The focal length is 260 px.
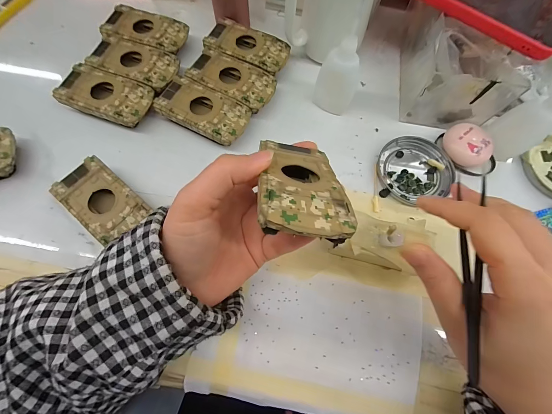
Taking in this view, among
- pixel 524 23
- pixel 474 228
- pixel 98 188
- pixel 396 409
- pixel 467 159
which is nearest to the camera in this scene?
pixel 474 228

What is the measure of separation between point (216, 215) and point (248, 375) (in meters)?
0.15

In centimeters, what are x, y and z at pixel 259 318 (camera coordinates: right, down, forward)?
(-1.5, 9.8, 22.9)

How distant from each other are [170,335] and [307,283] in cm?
13.3

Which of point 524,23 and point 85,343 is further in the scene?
point 524,23

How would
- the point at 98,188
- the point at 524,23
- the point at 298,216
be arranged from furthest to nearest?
the point at 524,23
the point at 98,188
the point at 298,216

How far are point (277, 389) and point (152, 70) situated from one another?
1.119ft

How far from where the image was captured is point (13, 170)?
26.0cm

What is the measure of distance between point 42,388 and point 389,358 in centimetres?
24.6

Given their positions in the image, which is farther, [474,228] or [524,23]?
[524,23]

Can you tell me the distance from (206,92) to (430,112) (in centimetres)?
25.3

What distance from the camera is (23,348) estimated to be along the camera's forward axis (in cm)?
14.8

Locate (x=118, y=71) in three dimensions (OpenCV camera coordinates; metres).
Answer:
(-0.174, -0.150, 0.288)

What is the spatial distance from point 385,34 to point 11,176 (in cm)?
46.9

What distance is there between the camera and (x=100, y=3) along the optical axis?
0.37m

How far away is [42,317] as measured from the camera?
149mm

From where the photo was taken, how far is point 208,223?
150mm

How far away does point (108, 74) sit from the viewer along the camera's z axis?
0.29m

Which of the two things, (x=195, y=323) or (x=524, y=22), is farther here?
(x=524, y=22)

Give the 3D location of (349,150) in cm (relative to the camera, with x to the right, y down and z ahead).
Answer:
(8.2, -6.2, 29.0)

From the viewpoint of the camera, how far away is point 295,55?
0.33m

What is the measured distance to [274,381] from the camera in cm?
21.6

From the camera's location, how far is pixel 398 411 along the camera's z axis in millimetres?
210
